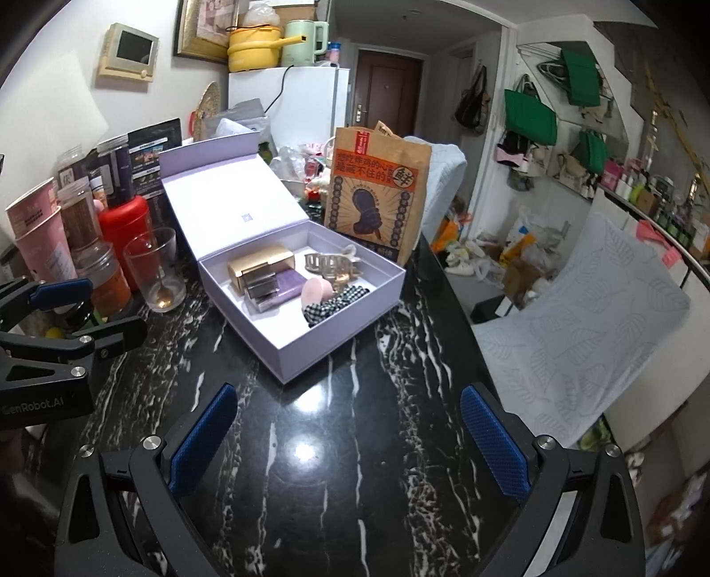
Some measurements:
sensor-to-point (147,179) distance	14.9 in
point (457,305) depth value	16.9 in
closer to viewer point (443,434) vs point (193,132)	point (443,434)
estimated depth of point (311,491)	8.1 in
